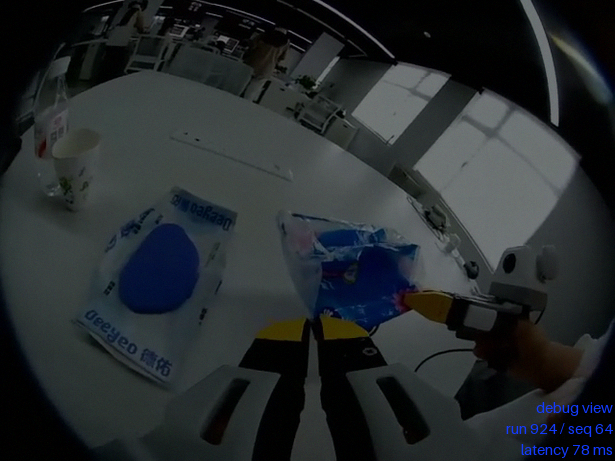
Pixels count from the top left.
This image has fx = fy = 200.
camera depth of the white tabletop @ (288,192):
41.2 centimetres
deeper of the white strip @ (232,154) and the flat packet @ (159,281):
the white strip
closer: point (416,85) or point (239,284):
point (239,284)
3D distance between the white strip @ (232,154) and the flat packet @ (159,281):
31.9 centimetres
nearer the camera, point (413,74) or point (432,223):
point (432,223)
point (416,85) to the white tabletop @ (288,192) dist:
384.2 centimetres
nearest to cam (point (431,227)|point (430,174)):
point (431,227)
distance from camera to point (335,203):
51.2 centimetres
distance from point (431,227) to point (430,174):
152.8 centimetres
